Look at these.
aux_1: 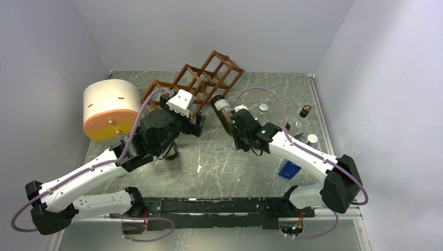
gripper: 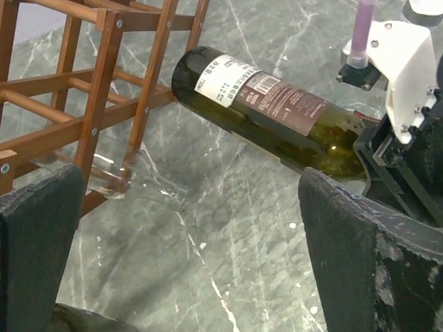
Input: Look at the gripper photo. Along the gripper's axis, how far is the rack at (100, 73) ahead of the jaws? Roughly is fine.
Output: about 7 inches
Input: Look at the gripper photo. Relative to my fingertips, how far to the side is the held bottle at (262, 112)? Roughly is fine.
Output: 2 inches to the right
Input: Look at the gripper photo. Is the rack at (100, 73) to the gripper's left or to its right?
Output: left
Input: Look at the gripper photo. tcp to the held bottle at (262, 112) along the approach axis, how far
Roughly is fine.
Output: about 6 inches
